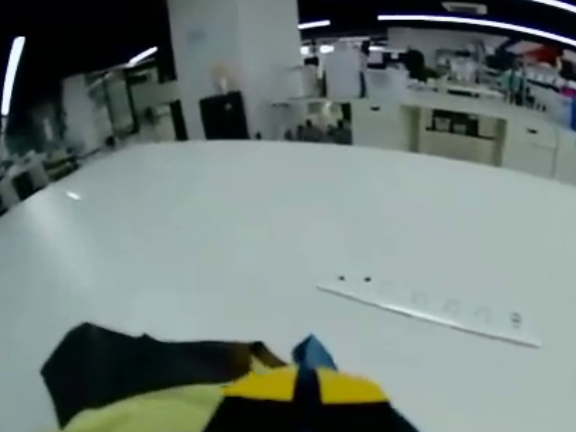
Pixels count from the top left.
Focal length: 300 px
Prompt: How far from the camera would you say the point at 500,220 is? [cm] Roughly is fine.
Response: 45

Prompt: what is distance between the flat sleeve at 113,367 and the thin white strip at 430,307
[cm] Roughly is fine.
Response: 38

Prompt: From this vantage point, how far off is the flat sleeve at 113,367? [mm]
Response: 269

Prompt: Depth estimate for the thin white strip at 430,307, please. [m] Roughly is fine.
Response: 0.31

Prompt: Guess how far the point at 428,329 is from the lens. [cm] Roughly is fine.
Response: 28

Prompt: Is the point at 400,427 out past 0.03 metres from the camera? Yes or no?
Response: Yes

